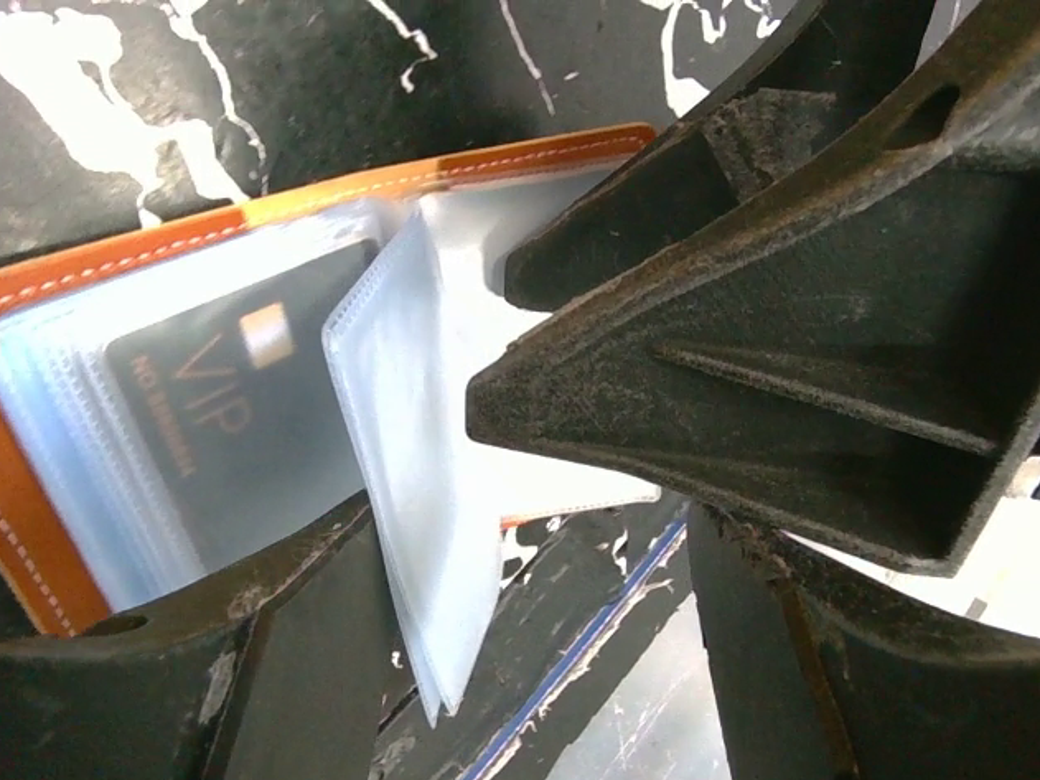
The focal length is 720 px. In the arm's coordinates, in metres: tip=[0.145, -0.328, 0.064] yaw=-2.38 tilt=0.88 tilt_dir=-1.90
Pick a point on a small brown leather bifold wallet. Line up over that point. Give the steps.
Small brown leather bifold wallet: pixel (114, 403)
Going straight down, the gripper lands at: (401, 406)
Gap right in the picture: about -0.062 m
Gap up in the picture: about 0.028 m
Picture right, in the arm's axes = (cos(yaw), sin(yaw)) = (cos(-2.38), sin(-2.38)) = (-0.724, -0.690)
Picture up, in the arm's axes = (-sin(yaw), cos(yaw)) = (0.690, -0.724)
Move = gap right * picture right + gap up * picture up = -0.062 * (-0.724, -0.690) + 0.028 * (0.690, -0.724) = (0.064, 0.023) m
New position = tip + move = (0.145, -0.328) + (0.064, 0.023) = (0.209, -0.305) m
Distance to move = sqrt(0.064^2 + 0.023^2) = 0.068 m
Lined up to begin with (within 0.02 m)? 0.068 >= 0.02, so no
